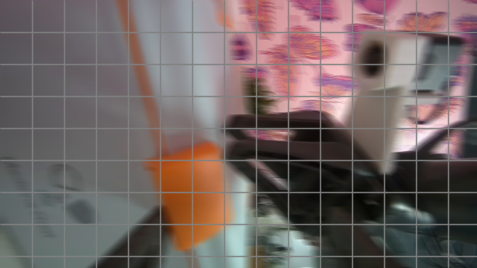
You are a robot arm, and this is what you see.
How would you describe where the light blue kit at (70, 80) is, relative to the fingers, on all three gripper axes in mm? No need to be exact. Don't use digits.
Eighty-three millimetres left, then sixty-three millimetres up, then nineteen millimetres forward
